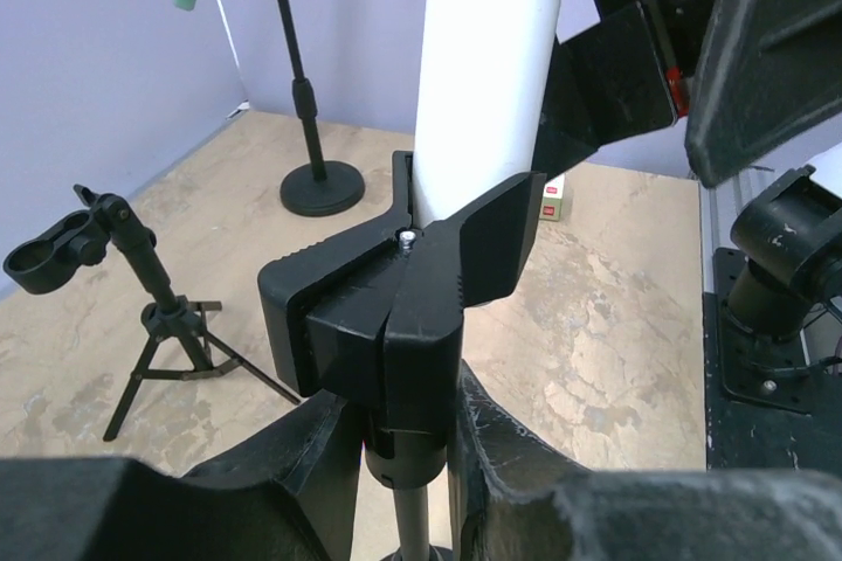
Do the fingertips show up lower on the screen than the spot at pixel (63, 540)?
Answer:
no
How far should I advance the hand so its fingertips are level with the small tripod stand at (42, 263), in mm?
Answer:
about 119 millimeters
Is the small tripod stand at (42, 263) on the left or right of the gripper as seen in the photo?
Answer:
left
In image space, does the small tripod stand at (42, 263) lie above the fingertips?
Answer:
yes
